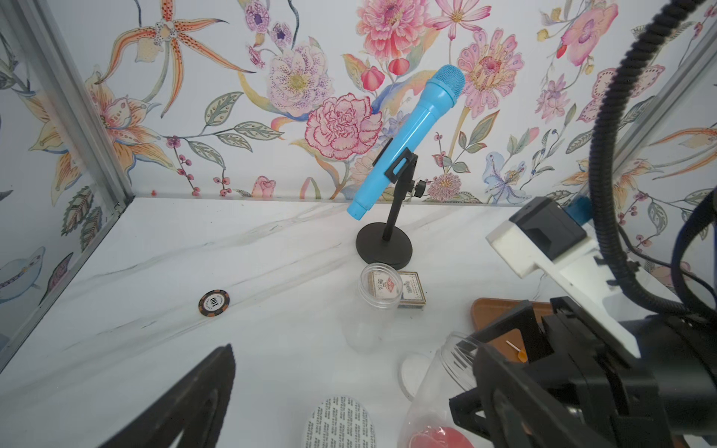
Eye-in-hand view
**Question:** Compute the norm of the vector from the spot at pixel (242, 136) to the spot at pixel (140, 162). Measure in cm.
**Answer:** 21 centimetres

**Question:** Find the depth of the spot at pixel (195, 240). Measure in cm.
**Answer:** Maybe 44 centimetres.

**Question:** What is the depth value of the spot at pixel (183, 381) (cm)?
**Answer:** It's about 7 centimetres away.

